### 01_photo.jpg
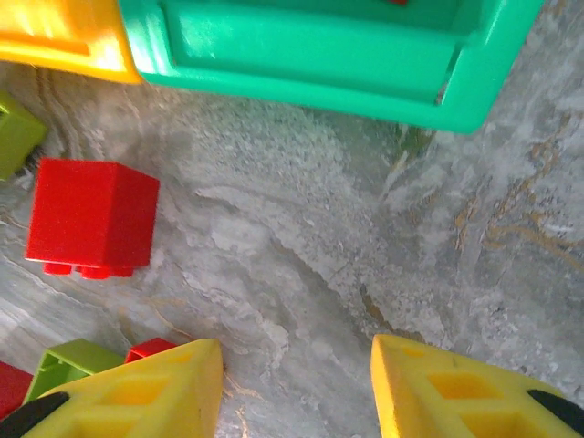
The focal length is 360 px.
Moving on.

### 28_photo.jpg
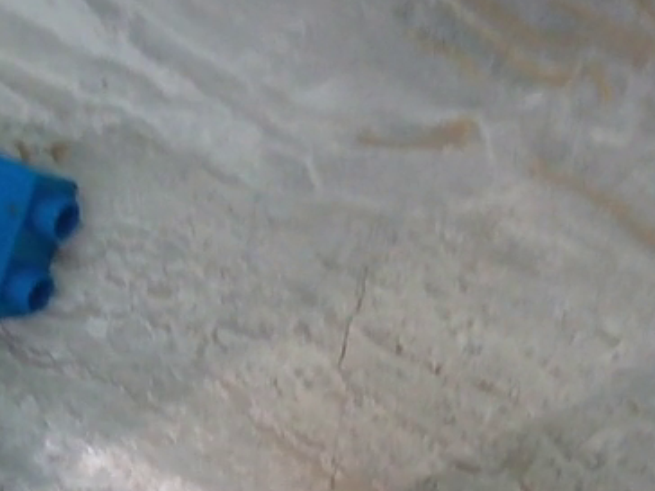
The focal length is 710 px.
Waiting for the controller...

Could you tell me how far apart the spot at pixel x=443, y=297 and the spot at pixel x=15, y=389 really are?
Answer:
around 9.5 centimetres
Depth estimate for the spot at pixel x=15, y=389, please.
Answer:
around 15.5 centimetres
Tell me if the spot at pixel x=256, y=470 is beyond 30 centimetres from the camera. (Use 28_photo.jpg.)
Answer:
no
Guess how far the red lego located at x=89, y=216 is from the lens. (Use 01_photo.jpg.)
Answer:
around 12.6 centimetres
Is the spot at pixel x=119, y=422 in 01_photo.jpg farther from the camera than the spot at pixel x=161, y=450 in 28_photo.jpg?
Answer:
no
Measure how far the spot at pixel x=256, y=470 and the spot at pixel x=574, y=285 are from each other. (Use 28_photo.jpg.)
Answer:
around 7.5 centimetres
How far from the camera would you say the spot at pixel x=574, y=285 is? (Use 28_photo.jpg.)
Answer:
around 13.5 centimetres
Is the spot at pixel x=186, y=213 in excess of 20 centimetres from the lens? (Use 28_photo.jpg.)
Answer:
no
